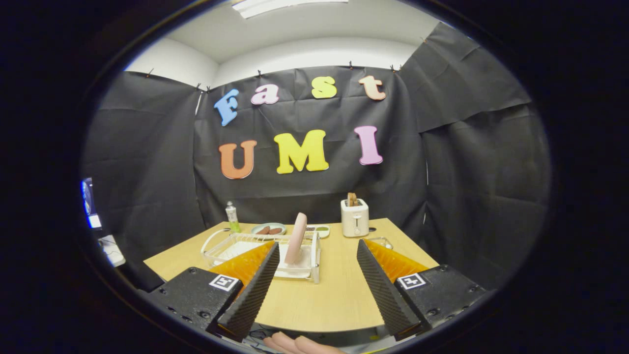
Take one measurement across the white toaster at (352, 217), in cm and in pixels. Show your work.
Actual size: about 12.1 cm
Edges: (341, 218), (368, 217)
Size in pixels = sqrt((368 - 341)^2 + (218 - 217)^2) = 27 px
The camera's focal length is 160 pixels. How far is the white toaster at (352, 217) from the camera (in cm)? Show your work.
Depth = focal length * actual size / size in pixels = 160 * 12.1 / 27 = 71.7 cm
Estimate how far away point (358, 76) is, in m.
1.020
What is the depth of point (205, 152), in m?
0.962
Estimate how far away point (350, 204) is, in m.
0.748
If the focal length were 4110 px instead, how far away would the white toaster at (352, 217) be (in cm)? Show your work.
Depth = focal length * actual size / size in pixels = 4110 * 12.1 / 27 = 1841.9 cm
